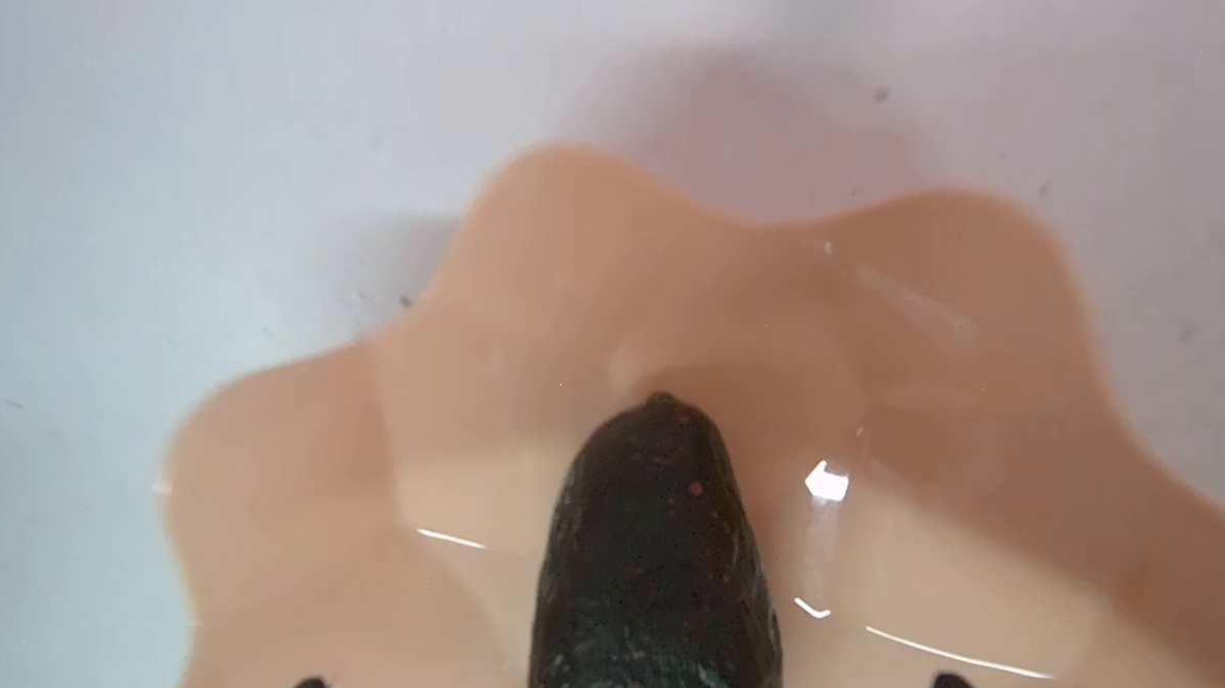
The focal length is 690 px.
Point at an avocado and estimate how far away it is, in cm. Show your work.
Pixel: (653, 668)
Opposite edges: (533, 625), (779, 634)
Size in the image = √((779 - 533)² + (634 - 625)²) = 246 px
Actual size ≈ 5.2 cm
Depth = focal length × actual size / size in the image = 690 × 5.2 / 246 = 14.6 cm
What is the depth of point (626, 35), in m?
0.230
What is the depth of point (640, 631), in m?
0.143
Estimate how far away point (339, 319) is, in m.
0.229
